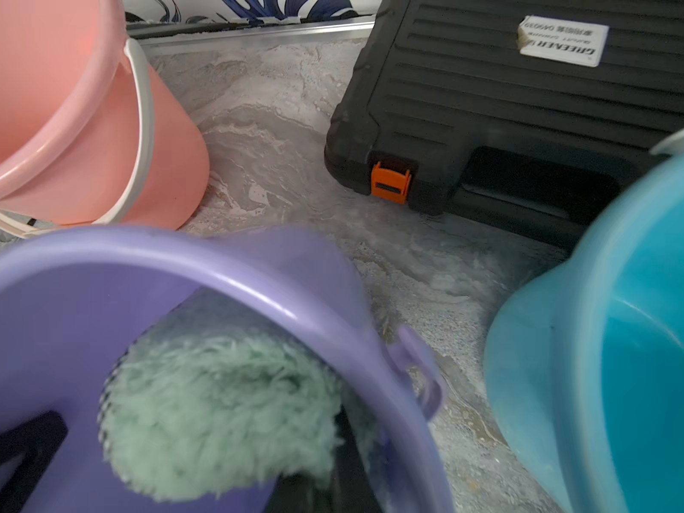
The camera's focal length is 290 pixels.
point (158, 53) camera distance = 44.7 centimeters
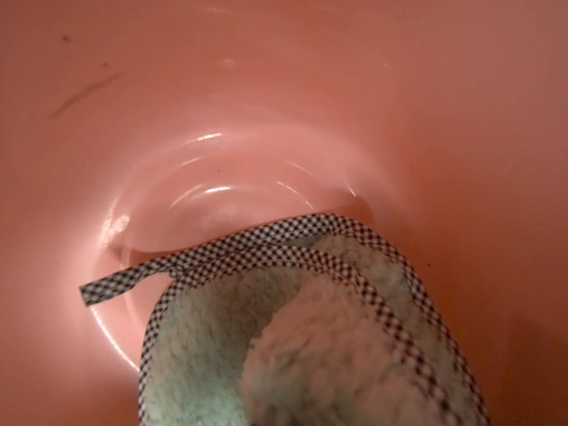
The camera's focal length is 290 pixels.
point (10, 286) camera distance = 9.5 centimeters
